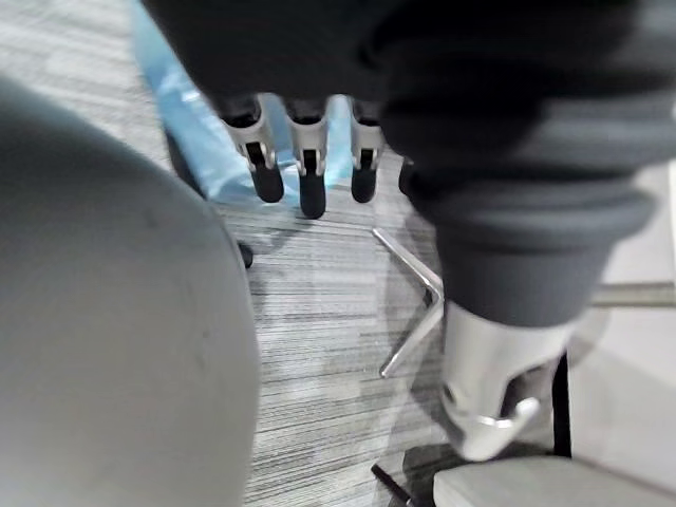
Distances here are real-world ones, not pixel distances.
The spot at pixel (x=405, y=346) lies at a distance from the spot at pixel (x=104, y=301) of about 65.1 cm.
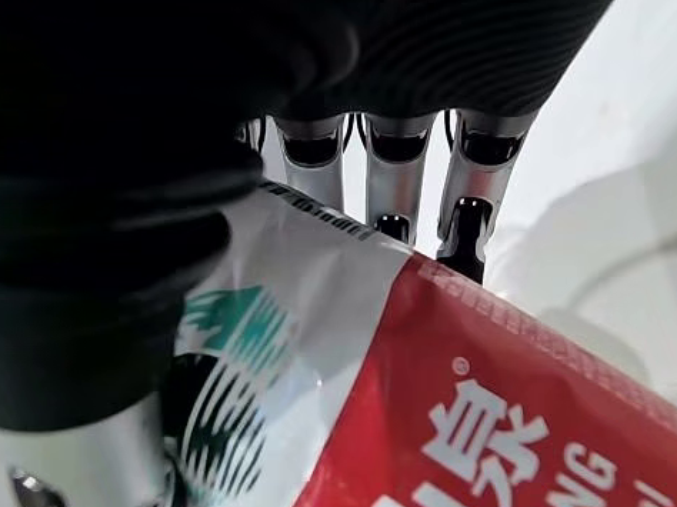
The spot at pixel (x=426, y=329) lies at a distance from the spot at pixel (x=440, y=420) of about 1.6 cm.
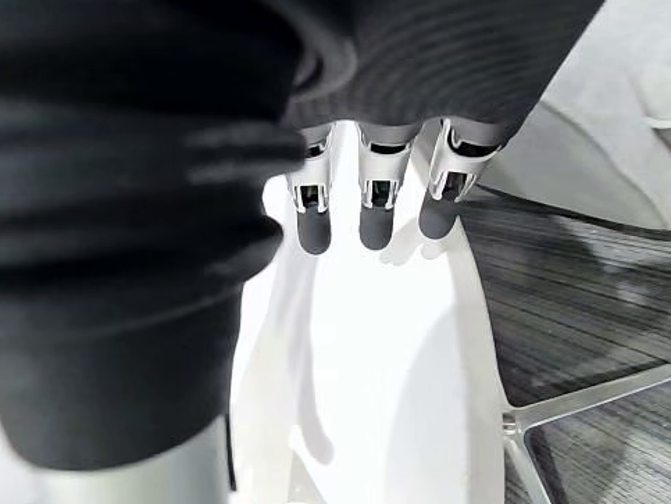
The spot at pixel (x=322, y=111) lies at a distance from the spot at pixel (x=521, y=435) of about 68.1 cm.
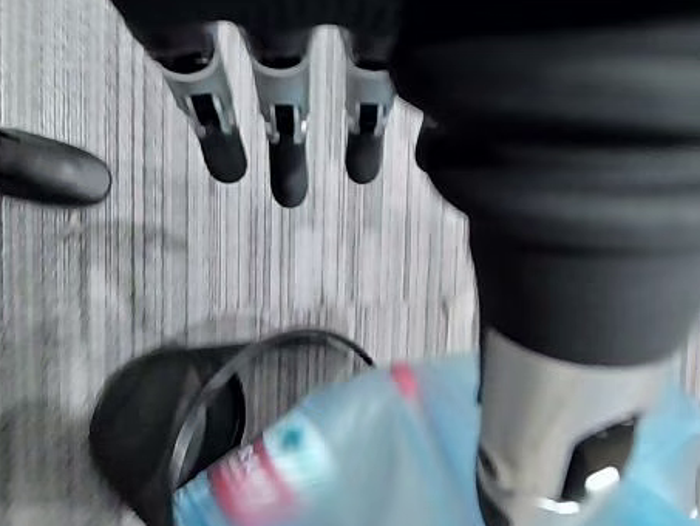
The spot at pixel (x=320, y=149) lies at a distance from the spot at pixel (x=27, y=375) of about 44.4 cm.
